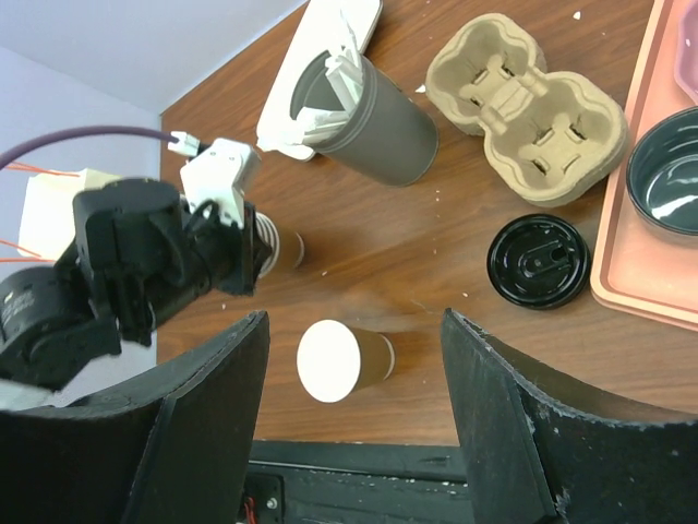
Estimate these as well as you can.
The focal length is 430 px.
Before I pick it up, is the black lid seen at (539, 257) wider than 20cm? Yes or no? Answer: No
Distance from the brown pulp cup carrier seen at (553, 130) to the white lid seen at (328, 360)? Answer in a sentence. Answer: My estimate is 33.0cm.
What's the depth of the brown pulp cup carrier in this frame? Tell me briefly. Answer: 41.9cm from the camera.
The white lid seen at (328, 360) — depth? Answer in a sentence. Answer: The camera is 47.0cm from the white lid seen at (328, 360).
